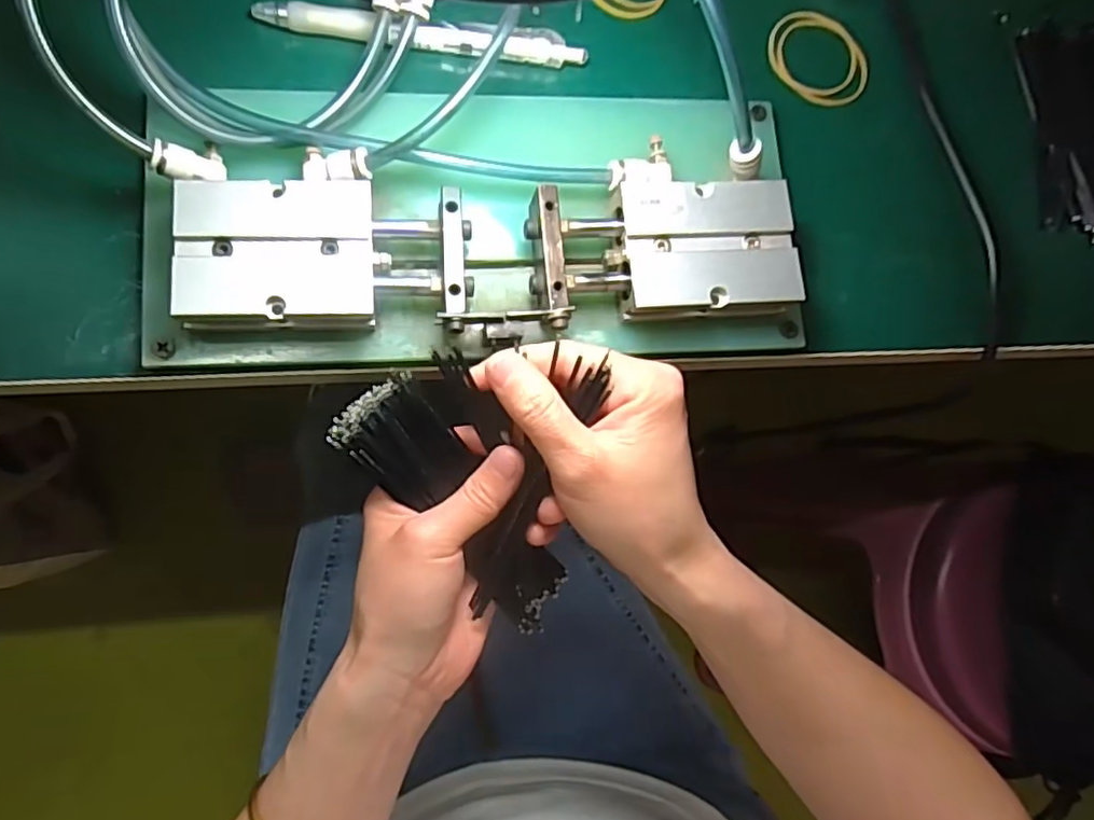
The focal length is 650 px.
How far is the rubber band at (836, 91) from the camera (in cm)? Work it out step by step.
Opposite edges: (766, 59), (868, 59)
True size ≈ 5.0 cm
Size in the image = 868 − 766 = 102 px
Depth = focal length × true size ÷ size in the image = 650 × 5.0 ÷ 102 = 31.9 cm
